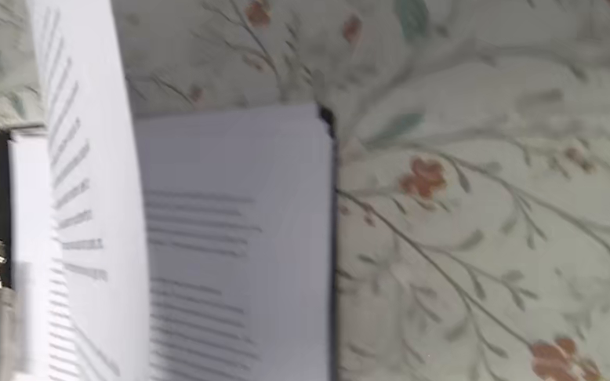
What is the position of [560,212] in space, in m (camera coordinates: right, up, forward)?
(0.087, -0.006, 0.227)

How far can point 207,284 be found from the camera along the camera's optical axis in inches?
10.83

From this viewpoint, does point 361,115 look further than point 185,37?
No

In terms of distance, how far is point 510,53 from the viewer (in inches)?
9.05

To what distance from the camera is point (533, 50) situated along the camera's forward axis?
0.228 m

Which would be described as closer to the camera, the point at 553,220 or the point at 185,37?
the point at 553,220

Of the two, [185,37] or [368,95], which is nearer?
[368,95]

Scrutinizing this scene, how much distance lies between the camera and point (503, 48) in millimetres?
231

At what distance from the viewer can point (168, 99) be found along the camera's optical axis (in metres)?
0.284

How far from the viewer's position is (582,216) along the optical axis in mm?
225

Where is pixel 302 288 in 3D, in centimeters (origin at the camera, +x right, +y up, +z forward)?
(-0.4, -4.2, 25.8)

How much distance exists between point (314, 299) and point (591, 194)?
0.358 ft

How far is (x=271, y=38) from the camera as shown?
0.862 ft

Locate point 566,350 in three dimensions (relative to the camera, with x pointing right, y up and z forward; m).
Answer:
(0.087, -0.052, 0.228)

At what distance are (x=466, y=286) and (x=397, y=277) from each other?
0.98 inches

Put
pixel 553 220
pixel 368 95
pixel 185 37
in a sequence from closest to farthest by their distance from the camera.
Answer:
1. pixel 553 220
2. pixel 368 95
3. pixel 185 37

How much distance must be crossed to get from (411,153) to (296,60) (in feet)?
0.214

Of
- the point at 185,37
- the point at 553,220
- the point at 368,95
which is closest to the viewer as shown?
the point at 553,220

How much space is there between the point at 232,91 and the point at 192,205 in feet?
0.198

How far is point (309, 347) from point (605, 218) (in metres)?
0.121

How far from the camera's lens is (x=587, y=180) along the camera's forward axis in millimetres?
224

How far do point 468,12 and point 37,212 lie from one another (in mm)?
263

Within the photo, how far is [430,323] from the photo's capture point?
0.796ft
